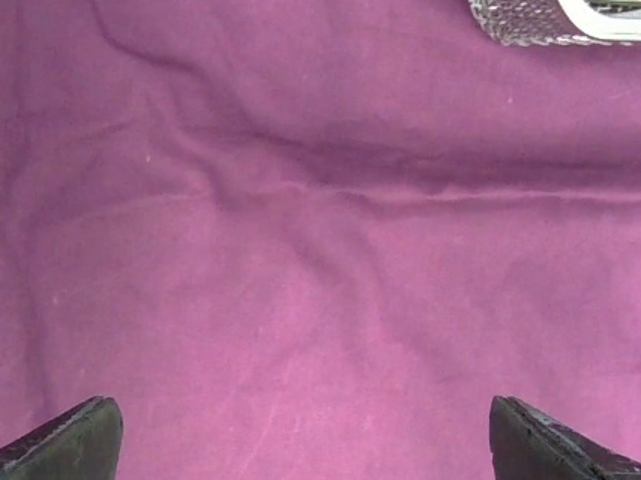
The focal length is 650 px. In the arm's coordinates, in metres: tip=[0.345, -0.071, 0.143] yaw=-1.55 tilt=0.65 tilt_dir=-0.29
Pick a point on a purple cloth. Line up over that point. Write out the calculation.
Purple cloth: pixel (195, 188)
Spot straight below the gripper: (233, 295)
Gap right in the image ≈ -0.014 m
Gap up in the image ≈ 0.043 m
Image right, in the arm's axes = (cos(yaw), sin(yaw)) = (cos(-1.55), sin(-1.55)) = (0.021, -1.000)
Image up, in the arm's axes = (-sin(yaw), cos(yaw)) = (1.000, 0.021)
Move = gap right × image right + gap up × image up = -0.014 × (0.021, -1.000) + 0.043 × (1.000, 0.021) = (0.043, 0.015) m
Goal = tip + move = (0.345, -0.071) + (0.043, 0.015) = (0.388, -0.056) m
Length of the move = √(0.043² + 0.015²) = 0.046 m
Lined up already (within 0.02 m)? 0.046 ≥ 0.02, so no
